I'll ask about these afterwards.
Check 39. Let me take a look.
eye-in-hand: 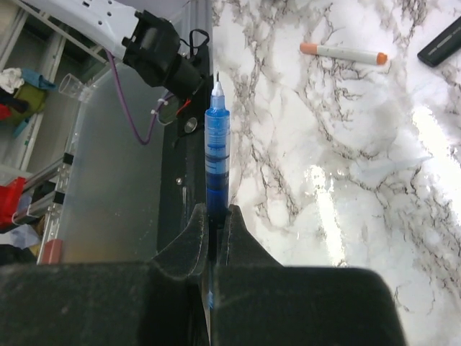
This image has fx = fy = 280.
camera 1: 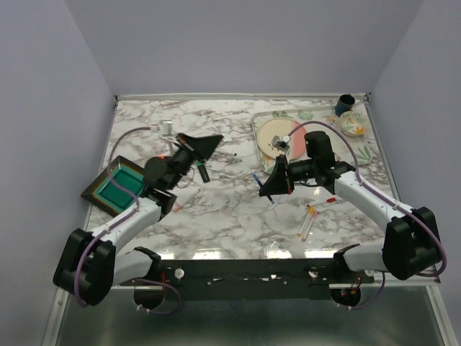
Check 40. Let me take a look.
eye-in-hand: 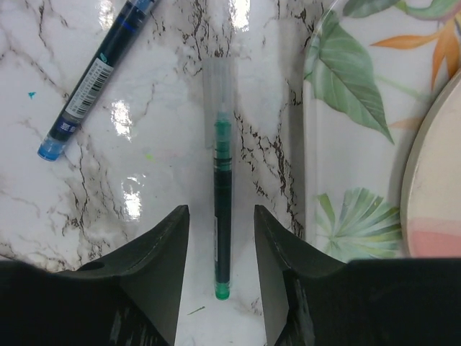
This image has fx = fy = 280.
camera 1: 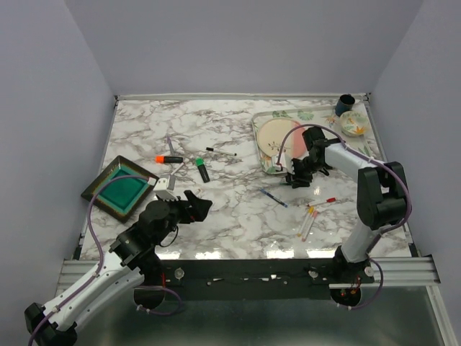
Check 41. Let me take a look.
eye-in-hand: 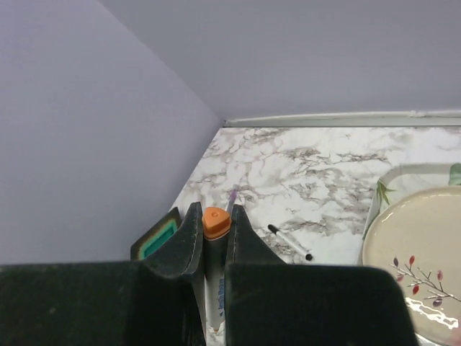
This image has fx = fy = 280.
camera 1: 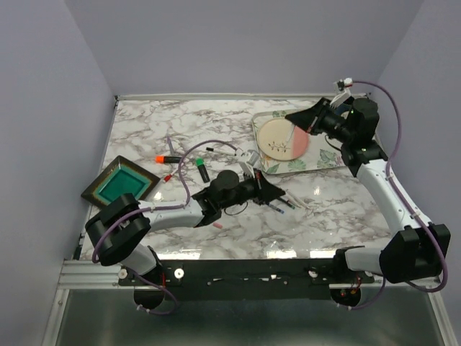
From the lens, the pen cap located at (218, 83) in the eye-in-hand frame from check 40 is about 14.1 centimeters away.
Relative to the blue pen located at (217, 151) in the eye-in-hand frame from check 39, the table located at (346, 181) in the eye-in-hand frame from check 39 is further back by 19.5 centimeters.
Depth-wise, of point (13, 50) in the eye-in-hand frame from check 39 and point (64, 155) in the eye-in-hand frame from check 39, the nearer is point (64, 155) in the eye-in-hand frame from check 39.
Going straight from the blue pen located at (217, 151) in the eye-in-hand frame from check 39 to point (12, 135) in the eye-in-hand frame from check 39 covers 251.7 centimeters.
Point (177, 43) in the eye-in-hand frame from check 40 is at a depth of 13.4 centimeters.
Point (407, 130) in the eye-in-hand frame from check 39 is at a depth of 28.1 centimeters.
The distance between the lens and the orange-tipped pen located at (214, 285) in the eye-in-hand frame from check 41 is 12.8 centimeters.
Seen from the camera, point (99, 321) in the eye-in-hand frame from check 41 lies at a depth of 3.5 centimeters.
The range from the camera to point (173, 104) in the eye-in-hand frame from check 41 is 90.3 centimeters.
